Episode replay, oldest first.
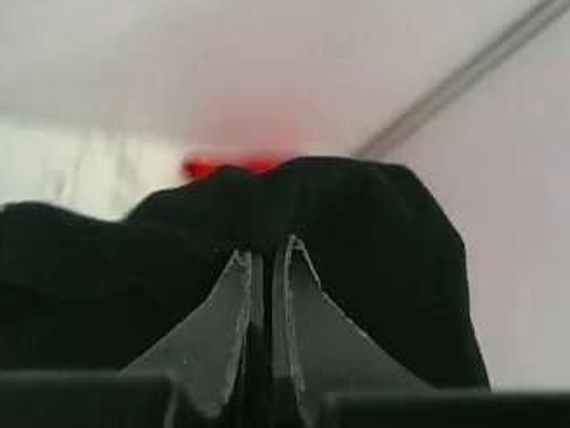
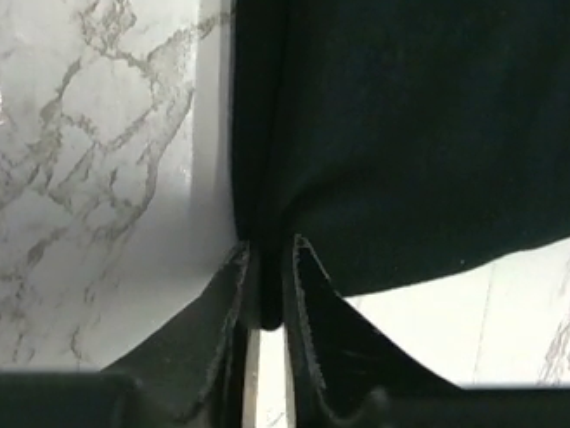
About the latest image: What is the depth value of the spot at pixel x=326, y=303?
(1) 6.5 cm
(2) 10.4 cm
(2)
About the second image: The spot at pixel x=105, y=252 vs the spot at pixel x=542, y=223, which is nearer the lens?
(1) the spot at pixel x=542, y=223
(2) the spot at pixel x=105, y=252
(2)
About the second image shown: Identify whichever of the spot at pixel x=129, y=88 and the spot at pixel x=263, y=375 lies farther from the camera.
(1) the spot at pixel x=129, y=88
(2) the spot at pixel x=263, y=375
(2)
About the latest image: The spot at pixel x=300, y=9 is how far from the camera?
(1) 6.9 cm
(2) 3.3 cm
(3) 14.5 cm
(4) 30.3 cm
(3)
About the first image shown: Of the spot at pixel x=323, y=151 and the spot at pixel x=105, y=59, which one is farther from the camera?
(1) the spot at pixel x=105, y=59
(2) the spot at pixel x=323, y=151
(2)
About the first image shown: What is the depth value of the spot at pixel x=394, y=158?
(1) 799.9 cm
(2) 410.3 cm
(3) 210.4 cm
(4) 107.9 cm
(4)
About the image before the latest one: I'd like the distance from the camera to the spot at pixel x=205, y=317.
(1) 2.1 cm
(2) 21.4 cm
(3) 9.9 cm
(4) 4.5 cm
(3)
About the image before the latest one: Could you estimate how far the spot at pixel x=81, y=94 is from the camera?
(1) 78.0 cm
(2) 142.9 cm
(1)
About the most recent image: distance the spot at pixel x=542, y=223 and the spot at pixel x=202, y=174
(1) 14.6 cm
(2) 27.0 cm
(1)
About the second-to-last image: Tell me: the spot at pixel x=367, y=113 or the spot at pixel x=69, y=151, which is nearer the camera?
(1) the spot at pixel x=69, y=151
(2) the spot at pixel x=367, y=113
(1)
